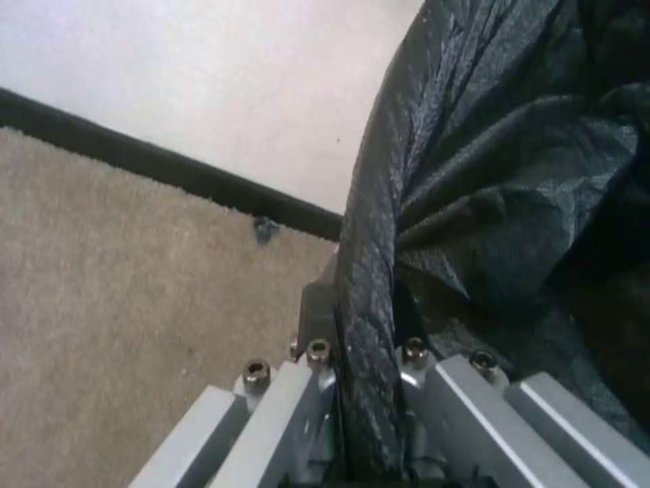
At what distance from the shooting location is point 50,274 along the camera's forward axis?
41.7cm

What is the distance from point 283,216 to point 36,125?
1.205ft

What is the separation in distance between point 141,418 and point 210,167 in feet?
0.922

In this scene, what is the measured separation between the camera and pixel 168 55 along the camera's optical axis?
15.96 inches

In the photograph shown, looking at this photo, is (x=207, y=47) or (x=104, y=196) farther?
(x=104, y=196)

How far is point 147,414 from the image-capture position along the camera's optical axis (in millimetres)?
399

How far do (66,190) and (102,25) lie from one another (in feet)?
0.625

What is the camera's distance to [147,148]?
49.2 cm

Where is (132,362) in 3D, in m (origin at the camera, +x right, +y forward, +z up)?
(-0.242, 0.415, -0.110)

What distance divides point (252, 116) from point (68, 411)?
0.348m

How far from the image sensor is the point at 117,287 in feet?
1.451

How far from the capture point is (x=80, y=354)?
0.396 m

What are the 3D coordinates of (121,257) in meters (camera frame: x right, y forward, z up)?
(-0.284, 0.460, -0.011)

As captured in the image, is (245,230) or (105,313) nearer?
(105,313)

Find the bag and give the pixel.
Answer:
(515, 204)

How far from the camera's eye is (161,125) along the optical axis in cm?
47.4

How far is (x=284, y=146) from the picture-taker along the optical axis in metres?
0.495
